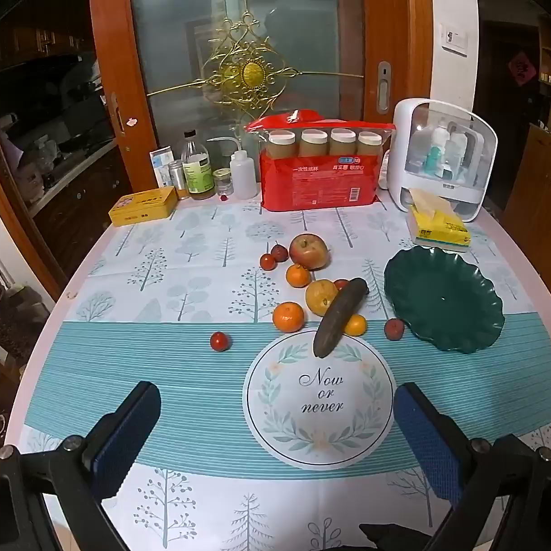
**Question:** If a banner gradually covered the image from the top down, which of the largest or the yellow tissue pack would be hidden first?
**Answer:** the yellow tissue pack

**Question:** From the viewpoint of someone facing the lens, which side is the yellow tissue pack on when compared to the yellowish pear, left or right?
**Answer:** left

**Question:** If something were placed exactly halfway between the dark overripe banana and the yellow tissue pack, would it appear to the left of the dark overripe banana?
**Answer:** no

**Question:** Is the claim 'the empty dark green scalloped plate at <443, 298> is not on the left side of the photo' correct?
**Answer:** yes

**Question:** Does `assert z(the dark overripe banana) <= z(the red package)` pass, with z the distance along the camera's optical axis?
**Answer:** yes

